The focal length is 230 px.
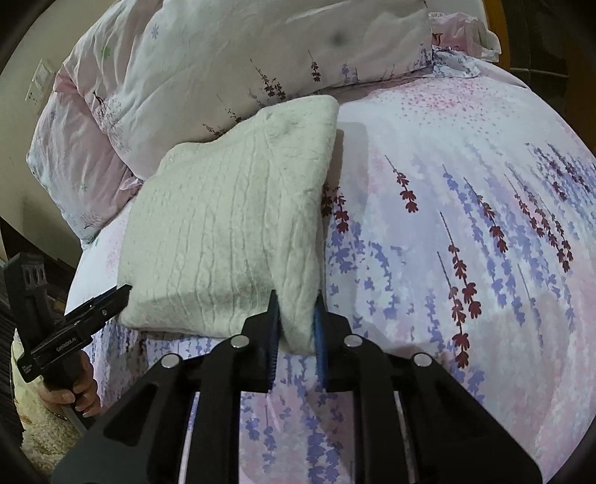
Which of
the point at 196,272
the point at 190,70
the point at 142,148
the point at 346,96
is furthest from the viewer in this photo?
the point at 142,148

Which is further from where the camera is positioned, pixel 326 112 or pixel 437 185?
pixel 326 112

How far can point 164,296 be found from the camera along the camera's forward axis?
133 mm

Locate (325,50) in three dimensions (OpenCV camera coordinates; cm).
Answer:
(3.0, -20.3, 17.6)

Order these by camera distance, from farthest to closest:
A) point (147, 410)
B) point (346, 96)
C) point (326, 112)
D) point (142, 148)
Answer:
point (142, 148), point (346, 96), point (326, 112), point (147, 410)

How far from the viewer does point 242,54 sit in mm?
170

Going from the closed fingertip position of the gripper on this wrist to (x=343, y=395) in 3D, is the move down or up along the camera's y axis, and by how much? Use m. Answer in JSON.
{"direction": "down", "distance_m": 0.042}

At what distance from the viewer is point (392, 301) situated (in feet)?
0.371

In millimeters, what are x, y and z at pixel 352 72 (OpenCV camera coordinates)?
(64, -198, 206)

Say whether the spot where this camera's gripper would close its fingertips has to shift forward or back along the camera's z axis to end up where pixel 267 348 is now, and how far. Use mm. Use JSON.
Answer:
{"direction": "back", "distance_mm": 52}

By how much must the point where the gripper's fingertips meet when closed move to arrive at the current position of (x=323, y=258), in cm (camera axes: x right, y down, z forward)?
(1.4, -2.7, 0.8)

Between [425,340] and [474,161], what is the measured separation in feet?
0.437

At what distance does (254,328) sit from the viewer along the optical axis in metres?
0.089

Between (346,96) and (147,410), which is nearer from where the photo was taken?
(147,410)

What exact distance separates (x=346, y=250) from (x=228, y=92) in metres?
0.220

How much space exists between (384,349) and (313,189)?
95 millimetres

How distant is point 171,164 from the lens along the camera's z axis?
24.1 cm

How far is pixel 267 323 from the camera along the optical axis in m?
0.092

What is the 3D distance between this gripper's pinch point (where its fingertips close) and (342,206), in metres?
0.075

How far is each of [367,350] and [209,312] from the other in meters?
0.098

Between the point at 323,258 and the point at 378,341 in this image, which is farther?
the point at 323,258

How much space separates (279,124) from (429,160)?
122 millimetres

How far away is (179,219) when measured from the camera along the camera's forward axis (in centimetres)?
15.9

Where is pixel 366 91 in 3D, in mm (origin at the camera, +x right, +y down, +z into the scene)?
(84, -184, 224)

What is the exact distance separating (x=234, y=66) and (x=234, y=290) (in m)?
0.224

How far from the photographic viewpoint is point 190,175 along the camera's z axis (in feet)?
0.603

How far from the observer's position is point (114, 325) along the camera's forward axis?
0.712ft
